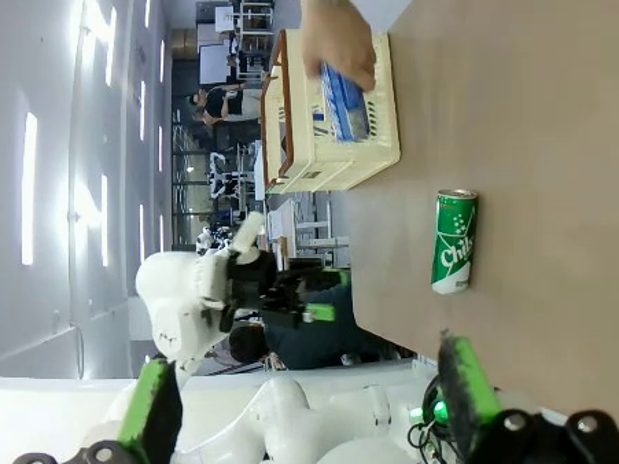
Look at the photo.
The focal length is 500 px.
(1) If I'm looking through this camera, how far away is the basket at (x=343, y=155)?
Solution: About 849 millimetres.
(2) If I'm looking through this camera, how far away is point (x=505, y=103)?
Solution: About 539 millimetres.
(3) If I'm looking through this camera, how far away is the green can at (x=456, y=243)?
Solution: About 617 millimetres.
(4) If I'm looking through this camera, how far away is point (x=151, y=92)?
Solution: About 4971 millimetres.
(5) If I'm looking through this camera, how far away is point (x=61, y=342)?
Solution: About 3293 millimetres.
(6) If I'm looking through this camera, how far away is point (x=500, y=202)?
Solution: About 567 millimetres.
